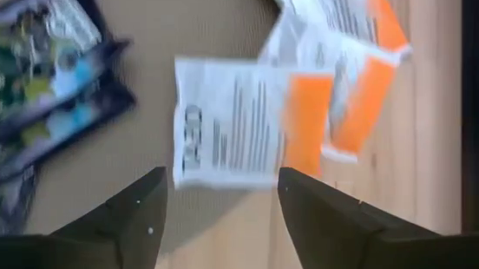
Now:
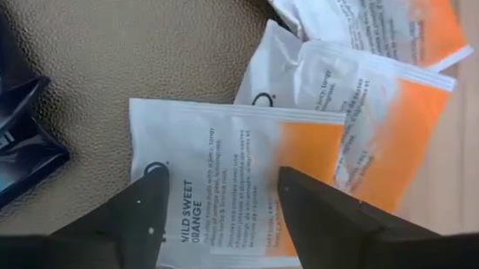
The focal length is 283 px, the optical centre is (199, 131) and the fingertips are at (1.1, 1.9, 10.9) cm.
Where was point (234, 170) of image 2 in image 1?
[252, 111]
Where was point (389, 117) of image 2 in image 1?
[357, 82]
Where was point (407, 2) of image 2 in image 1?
[366, 7]
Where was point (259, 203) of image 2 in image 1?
[271, 136]
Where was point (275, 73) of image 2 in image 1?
[284, 43]
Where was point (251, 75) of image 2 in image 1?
[269, 44]
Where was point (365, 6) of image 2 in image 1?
[337, 5]
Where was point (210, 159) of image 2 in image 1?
[234, 102]
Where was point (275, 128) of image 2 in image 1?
[285, 82]
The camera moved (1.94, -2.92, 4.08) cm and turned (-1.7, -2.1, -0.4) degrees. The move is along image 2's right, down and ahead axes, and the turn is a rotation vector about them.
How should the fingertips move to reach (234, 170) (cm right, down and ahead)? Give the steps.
Match in image 1: (252, 111)
Lens distortion: small
With the camera's turn undone = (252, 111) rotated by (1.7, 2.1, 0.4) degrees = (263, 103)
Parallax in y = 103 - 170 = -67 px
Pixels from centre = 103 - 131 = -28 px
Depth = (focal length · move down - pixels from centre · move ahead) / parallax = (283 · (-2.92) - (-28) · 4.08) / (-67) = (-826.36 - (-114.24)) / (-67) = -712.12 / (-67) = 10.6 cm
Right of the camera = (x - centre x) · depth / focal length = (234 - 199) · 10.6 / 283 = 1.3 cm
Down from the camera = (y - centre y) · depth / focal length = (170 - 131) · 10.6 / 283 = 1.5 cm
Offset = (right, down, depth) - fingertips = (1.3, 1.5, 10.6) - (1.1, 1.9, 10.9) = (0.2, -0.4, -0.3) cm
Between the fingers? yes
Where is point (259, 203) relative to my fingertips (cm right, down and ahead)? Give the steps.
Match in image 1: (271, 136)
Lens distortion: small
With the camera's turn undone = (271, 136) rotated by (1.7, 2.1, 0.4) degrees = (282, 128)
Parallax in y = 128 - 203 = -75 px
Pixels from centre = 128 - 131 = -3 px
Depth = (focal length · move down - pixels from centre · move ahead) / parallax = (283 · (-2.92) - (-3) · 4.08) / (-75) = (-826.36 - (-12.24)) / (-75) = -814.12 / (-75) = 10.9 cm
Right of the camera = (x - centre x) · depth / focal length = (259 - 199) · 10.9 / 283 = 2.3 cm
Down from the camera = (y - centre y) · depth / focal length = (203 - 131) · 10.9 / 283 = 2.8 cm
Offset = (right, down, depth) - fingertips = (2.3, 2.8, 10.9) - (1.1, 1.9, 10.9) = (1.2, 0.9, 0.0) cm
Between the fingers? yes
